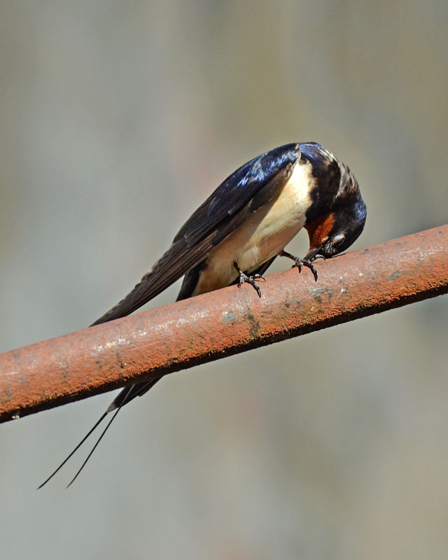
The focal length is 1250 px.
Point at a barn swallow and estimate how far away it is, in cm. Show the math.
Pixel: (249, 234)
Edges: (39, 486), (339, 162)
Size in pixels = sqrt((339 - 39)^2 + (486 - 162)^2) = 442 px
Actual size: about 17.0 cm
Depth = focal length * actual size / size in pixels = 1250 * 17.0 / 442 = 48.1 cm
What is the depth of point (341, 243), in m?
0.50
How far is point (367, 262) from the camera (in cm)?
35.0
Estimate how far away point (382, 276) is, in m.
0.35
